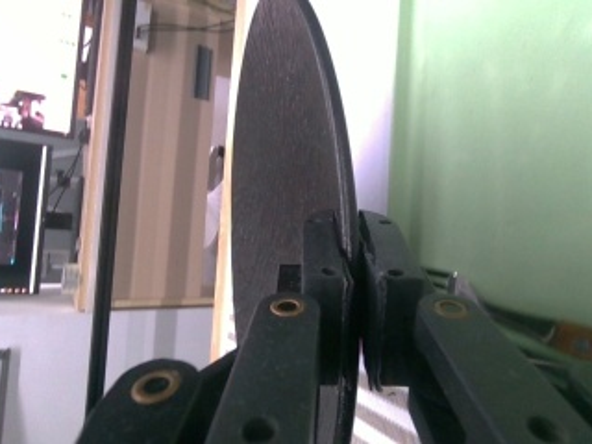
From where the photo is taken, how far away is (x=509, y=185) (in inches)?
7.80

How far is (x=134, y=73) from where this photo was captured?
1508mm

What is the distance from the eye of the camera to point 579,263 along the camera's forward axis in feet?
0.550

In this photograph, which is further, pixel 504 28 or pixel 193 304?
pixel 193 304

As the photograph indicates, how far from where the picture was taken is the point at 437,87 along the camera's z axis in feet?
0.800

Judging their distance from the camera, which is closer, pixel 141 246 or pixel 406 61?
pixel 406 61

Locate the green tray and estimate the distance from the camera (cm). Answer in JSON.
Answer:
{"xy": [552, 158], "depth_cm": 18.1}

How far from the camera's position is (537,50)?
192 millimetres

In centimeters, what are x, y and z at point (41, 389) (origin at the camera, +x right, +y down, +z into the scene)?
(-80.1, 52.8, 127.4)

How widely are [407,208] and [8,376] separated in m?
1.443

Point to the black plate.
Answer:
(287, 185)

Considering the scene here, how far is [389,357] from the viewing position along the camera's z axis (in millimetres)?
77

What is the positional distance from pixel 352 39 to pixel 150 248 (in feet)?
4.427

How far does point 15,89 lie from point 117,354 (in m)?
1.125

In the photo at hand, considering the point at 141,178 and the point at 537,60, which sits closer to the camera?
the point at 537,60

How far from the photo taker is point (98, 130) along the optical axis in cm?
143.5

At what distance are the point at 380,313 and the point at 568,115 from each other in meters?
0.161

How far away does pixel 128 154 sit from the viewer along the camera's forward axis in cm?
149.6

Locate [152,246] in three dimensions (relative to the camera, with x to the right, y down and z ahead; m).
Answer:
(-0.538, 0.094, 1.522)
